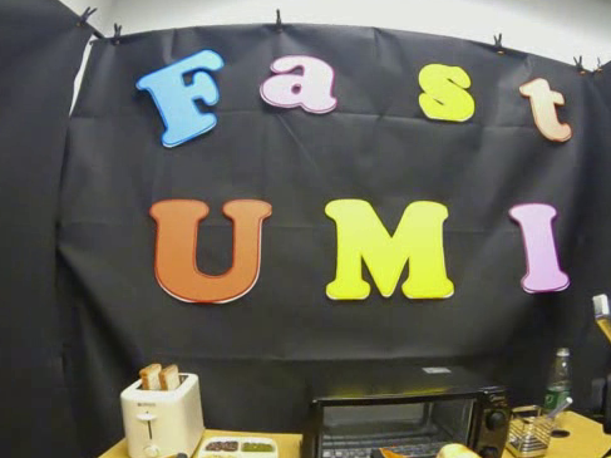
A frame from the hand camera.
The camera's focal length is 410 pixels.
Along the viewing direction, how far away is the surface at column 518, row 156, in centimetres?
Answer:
~107.4 centimetres
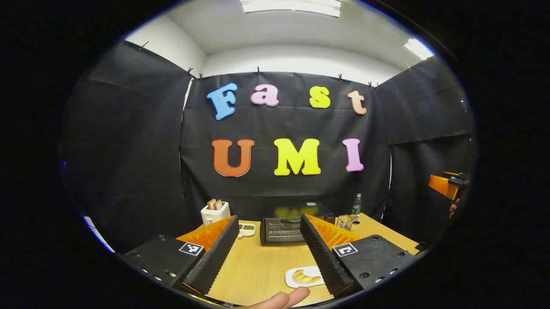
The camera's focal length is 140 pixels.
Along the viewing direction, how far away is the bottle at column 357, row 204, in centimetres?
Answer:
~67.7 centimetres
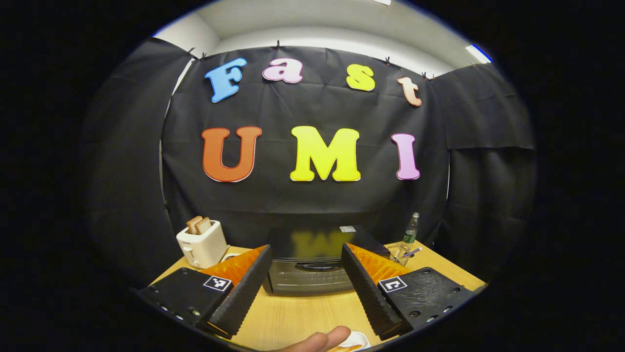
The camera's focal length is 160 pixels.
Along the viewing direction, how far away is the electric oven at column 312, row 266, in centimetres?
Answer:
~29.0 centimetres
